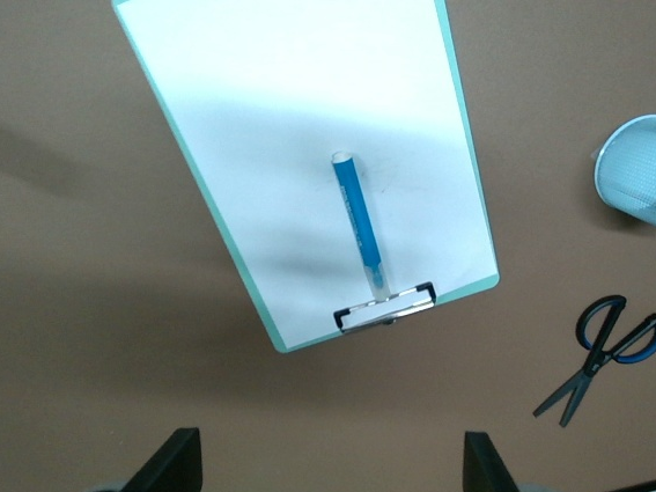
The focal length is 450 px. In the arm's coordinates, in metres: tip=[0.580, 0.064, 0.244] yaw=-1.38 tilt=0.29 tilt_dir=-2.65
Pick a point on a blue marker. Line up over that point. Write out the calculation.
Blue marker: at (344, 164)
Where the gripper would land: (324, 240)
Error right in the picture ≈ 0.018 m
Error up in the picture ≈ 0.066 m
Picture right, in the arm's axes = (cos(yaw), sin(yaw)) = (cos(-1.38), sin(-1.38)) = (0.190, -0.982)
Picture up, in the arm's axes = (-sin(yaw), cos(yaw)) = (0.982, 0.190)
Move = error right * picture right + error up * picture up = 0.018 * (0.190, -0.982) + 0.066 * (0.982, 0.190) = (0.068, -0.005) m
New position = tip + move = (0.580, 0.064) + (0.068, -0.005) = (0.648, 0.059) m
Length of the move = sqrt(0.068^2 + (-0.005)^2) = 0.068 m
Already lined up (within 0.02 m)? 0.068 >= 0.02, so no
